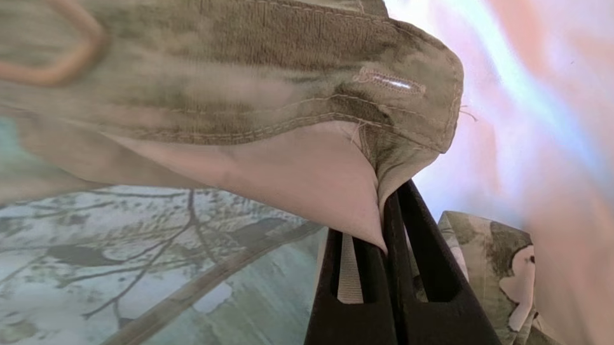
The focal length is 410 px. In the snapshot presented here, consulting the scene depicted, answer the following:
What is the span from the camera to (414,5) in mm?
236

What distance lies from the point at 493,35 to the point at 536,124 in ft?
0.166

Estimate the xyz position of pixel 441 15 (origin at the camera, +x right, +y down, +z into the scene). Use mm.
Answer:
(74, -86, 225)

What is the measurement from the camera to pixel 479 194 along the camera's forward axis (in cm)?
20.9

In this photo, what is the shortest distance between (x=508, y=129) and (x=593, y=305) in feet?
0.301

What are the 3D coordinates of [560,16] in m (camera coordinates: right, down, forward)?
(0.117, -0.072, 0.183)

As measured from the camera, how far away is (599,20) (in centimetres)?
17.3

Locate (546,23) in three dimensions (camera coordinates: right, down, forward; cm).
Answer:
(11.3, -7.0, 18.8)

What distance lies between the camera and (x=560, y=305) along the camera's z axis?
184mm

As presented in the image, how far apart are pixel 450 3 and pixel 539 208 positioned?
4.65 inches

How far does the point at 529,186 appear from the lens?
0.194 meters

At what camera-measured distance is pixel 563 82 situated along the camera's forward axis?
0.182 m

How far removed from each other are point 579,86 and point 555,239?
0.072 meters

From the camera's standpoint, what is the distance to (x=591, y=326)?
6.93 inches

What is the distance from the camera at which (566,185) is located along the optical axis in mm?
183

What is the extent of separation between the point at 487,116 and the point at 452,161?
0.094 feet

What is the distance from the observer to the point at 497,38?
7.99 inches
